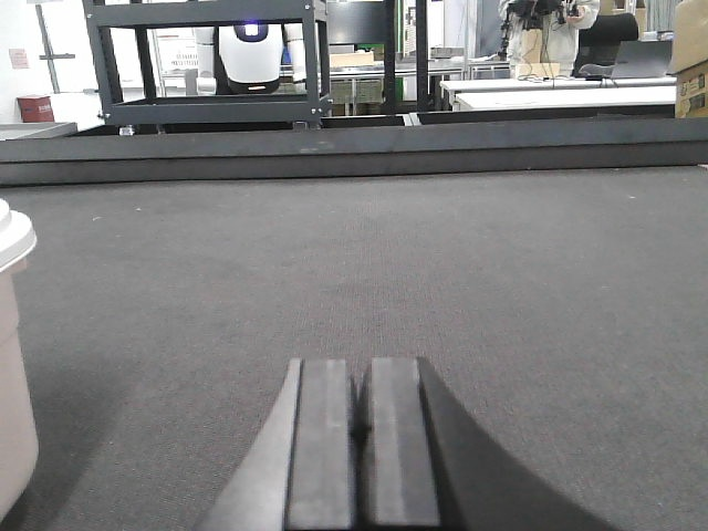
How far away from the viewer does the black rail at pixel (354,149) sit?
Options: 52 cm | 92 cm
92 cm
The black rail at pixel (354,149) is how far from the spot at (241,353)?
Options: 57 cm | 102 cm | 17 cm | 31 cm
57 cm
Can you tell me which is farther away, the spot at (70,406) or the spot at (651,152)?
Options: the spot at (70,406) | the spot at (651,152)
the spot at (651,152)
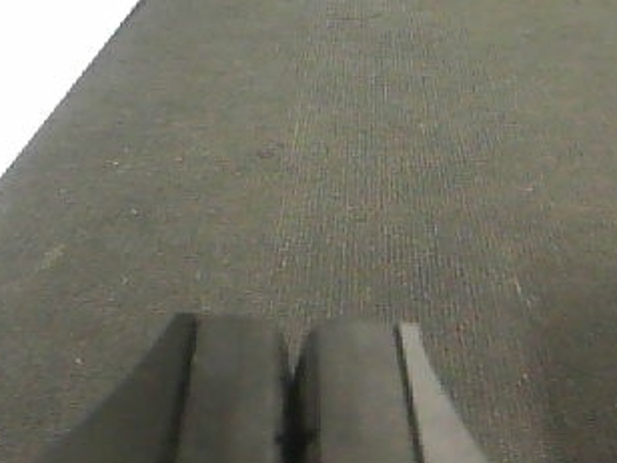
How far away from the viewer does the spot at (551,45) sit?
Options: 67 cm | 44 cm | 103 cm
67 cm
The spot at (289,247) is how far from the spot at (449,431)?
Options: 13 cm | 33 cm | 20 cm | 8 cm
33 cm
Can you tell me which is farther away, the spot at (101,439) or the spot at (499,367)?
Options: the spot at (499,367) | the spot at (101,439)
the spot at (499,367)
